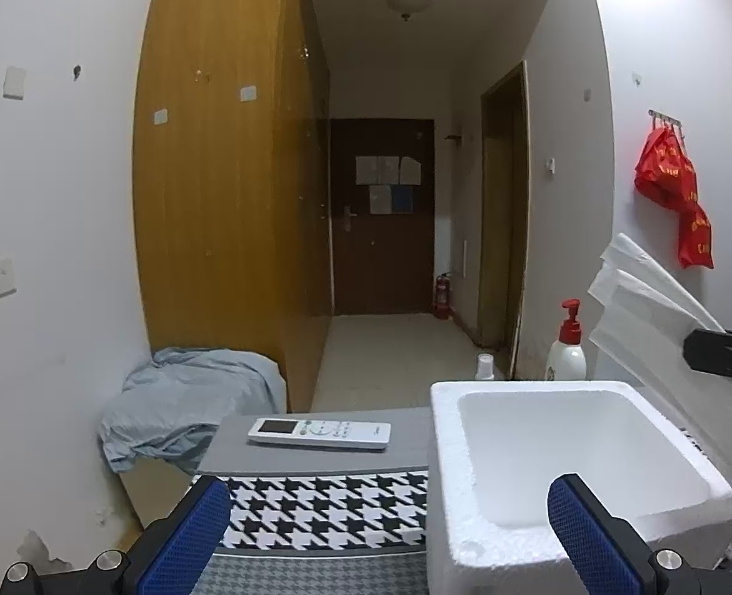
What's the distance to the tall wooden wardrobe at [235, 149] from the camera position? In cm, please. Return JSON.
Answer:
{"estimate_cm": 129}
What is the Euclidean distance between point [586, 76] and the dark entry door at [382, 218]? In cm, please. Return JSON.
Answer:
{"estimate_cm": 269}
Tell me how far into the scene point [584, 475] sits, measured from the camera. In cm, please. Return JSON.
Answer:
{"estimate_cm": 27}
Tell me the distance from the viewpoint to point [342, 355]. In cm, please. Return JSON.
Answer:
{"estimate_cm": 293}
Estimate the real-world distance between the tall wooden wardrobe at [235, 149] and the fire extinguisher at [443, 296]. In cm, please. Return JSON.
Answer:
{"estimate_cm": 289}
